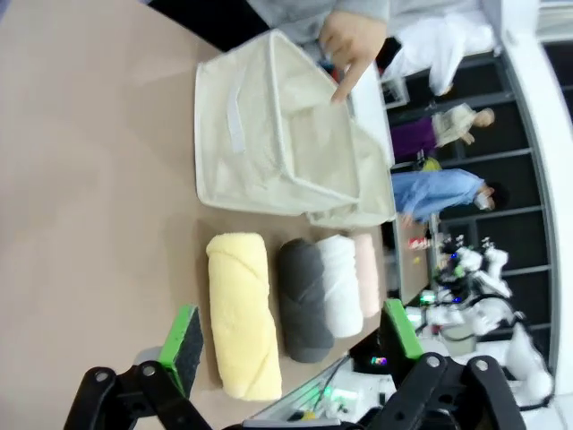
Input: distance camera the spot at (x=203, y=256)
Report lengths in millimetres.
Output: 414
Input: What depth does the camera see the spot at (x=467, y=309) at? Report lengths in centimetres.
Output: 108.5
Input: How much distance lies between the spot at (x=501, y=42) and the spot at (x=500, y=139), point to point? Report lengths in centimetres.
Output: 143.7
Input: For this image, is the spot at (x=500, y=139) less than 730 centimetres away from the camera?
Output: Yes
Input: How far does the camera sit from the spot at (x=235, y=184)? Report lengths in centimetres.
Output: 39.9
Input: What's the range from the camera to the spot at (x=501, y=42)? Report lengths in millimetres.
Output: 3348
